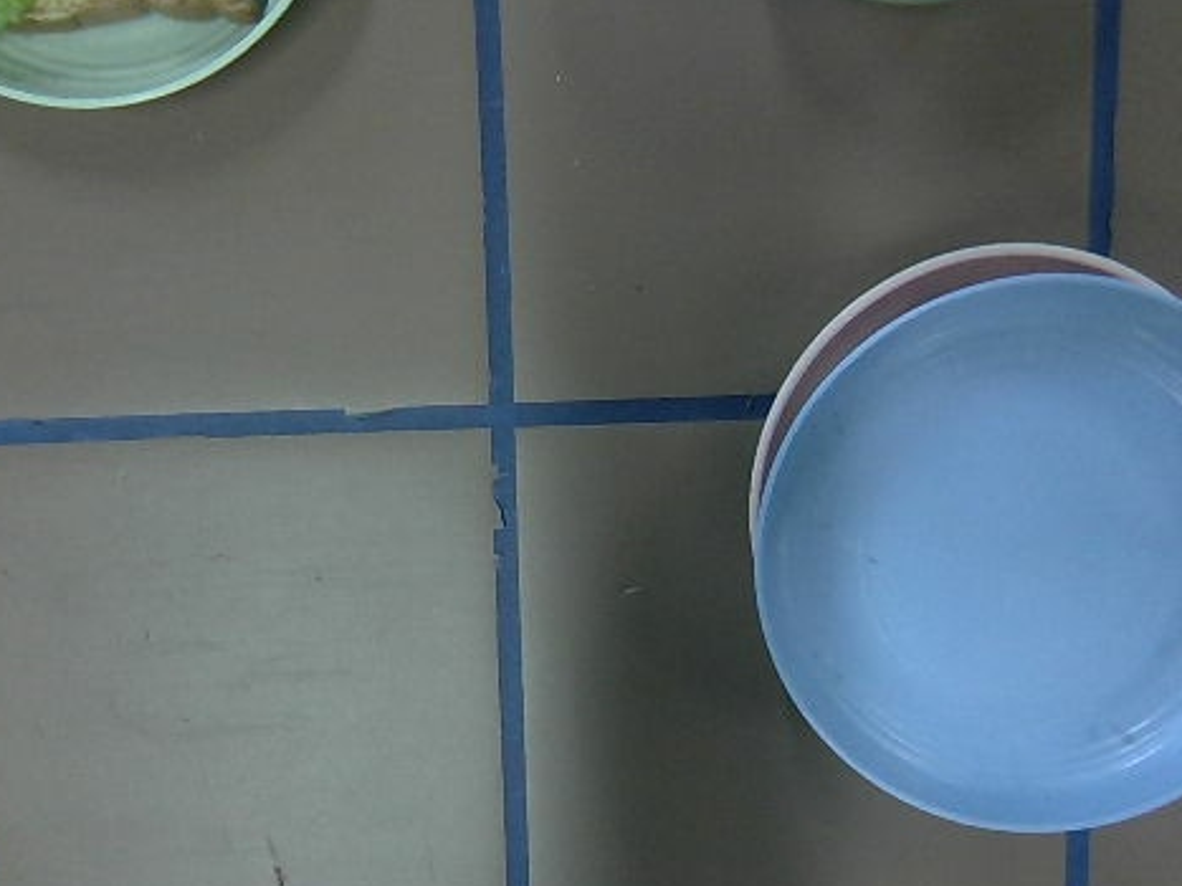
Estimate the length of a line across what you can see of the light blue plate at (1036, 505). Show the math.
True span ≈ 21.3 cm
Edges: (1046, 277), (1046, 829)
Apparent span = 829 - 277 = 552 px
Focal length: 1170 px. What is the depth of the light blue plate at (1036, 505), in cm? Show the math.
Distance = focal length × true span / apparent span = 1170 × 21.3 / 552 = 45.1 cm
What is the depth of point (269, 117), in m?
0.46
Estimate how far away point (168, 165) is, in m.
0.46
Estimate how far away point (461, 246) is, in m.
0.47
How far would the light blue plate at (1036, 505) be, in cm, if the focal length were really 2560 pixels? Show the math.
Distance = focal length × true span / apparent span = 2560 × 21.3 / 552 = 98.8 cm
